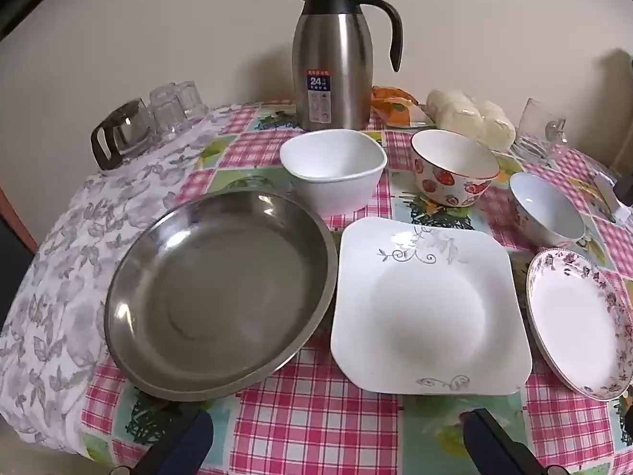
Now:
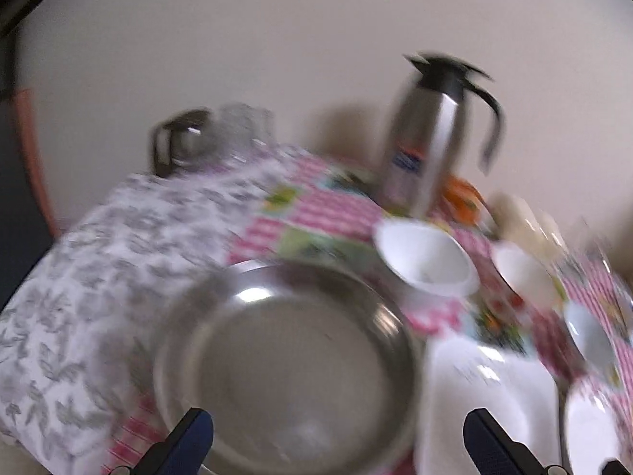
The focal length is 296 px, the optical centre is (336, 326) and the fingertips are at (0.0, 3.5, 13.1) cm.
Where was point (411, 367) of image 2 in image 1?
[325, 254]
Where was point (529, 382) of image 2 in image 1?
[476, 255]
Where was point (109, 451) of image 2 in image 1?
[87, 397]
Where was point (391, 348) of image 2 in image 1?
[304, 242]
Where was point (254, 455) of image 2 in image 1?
[197, 367]
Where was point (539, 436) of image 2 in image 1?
[498, 315]
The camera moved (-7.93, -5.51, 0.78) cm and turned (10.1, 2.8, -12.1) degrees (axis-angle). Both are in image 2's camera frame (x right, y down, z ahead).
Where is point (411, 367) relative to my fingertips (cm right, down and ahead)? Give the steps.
Match in image 1: (325, 254)
Lens distortion: small
Without the rotation = (325, 254) rotated by (-10.1, -2.8, 12.1) degrees = (321, 305)
Shift in x = 321 - 411 = -90 px
Pixels from centre = 321 - 336 = -15 px
Depth = (focal length × move right - pixels from centre × move ahead) / shift = (296 × (-7.93) - (-15) × 0.78) / (-90) = (-2347.28 - (-11.7)) / (-90) = -2335.58 / (-90) = 26.0 cm
Right of the camera ≈ 6.8 cm
Down from the camera ≈ 3.7 cm
Offset = (right, down, depth) - fingertips = (6.8, 3.7, 26.0) - (0.0, 3.5, 13.1) = (6.8, 0.2, 12.9) cm
If I closed now, would that point be between the fingertips? no
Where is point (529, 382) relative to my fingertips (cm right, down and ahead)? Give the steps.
Match in image 1: (476, 255)
Lens distortion: too large to triangulate
Estimated depth ≈ 27.1 cm
Right of the camera ≈ 21.3 cm
Down from the camera ≈ 6.2 cm
Offset = (right, down, depth) - fingertips = (21.3, 6.2, 27.1) - (0.0, 3.5, 13.1) = (21.3, 2.7, 14.0) cm
If I closed now, would that point be between the fingertips? no
